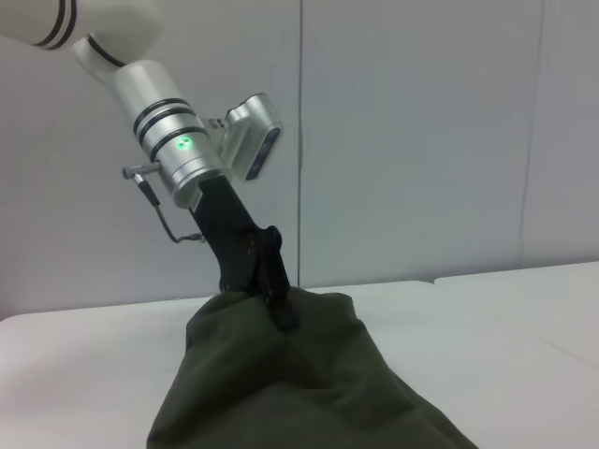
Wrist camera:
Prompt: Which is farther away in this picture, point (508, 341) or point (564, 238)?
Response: point (564, 238)

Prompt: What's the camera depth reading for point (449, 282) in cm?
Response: 88.7

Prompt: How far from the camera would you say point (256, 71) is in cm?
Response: 76.9

